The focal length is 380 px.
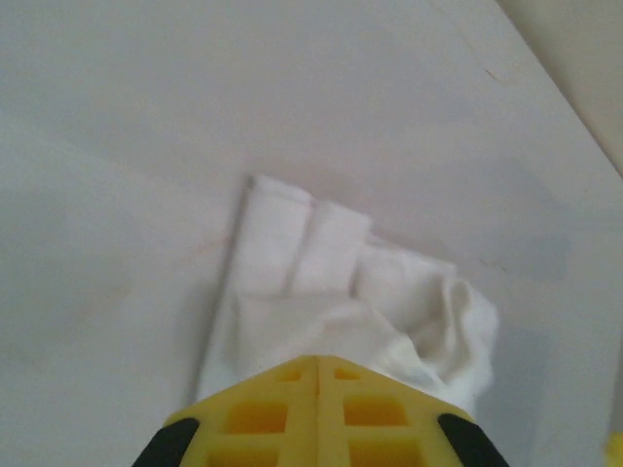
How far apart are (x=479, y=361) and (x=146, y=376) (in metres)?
0.19

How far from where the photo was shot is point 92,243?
0.16 metres

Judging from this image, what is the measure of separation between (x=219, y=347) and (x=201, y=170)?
0.09 meters

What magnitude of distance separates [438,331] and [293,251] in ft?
0.37

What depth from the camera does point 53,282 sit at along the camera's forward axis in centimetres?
15.3

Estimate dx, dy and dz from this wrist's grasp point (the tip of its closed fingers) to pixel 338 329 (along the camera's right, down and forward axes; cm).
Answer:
(1.2, 1.5, 10.6)

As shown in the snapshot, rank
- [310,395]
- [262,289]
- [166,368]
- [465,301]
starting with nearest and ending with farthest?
1. [310,395]
2. [166,368]
3. [262,289]
4. [465,301]

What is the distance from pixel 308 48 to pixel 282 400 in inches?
8.12

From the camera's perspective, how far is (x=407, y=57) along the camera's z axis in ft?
0.90

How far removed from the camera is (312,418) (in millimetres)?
63

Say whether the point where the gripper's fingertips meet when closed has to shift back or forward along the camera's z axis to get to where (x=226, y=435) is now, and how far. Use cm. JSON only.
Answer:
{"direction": "back", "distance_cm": 3.4}

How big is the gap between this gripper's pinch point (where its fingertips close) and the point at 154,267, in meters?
0.11

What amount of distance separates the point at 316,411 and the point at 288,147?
0.17m

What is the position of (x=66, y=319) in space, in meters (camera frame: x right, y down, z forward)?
(-0.101, 0.036, 0.156)

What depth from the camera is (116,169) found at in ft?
0.54

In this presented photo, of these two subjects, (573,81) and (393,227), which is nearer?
(393,227)

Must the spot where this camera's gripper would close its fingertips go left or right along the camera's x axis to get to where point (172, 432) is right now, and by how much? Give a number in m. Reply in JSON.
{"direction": "left", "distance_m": 0.024}

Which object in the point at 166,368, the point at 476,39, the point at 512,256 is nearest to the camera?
the point at 166,368

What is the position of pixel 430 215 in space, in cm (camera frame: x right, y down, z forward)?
(9.3, -1.4, 29.8)

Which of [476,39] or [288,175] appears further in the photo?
[476,39]

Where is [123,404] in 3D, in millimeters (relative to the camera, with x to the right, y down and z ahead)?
(-85, 77, 170)

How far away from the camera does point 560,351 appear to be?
0.46m

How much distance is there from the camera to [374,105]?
0.26m

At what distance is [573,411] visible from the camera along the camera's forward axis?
19.63 inches

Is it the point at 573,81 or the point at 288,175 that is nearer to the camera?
the point at 288,175

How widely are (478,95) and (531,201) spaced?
140 mm

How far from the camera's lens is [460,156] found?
319mm
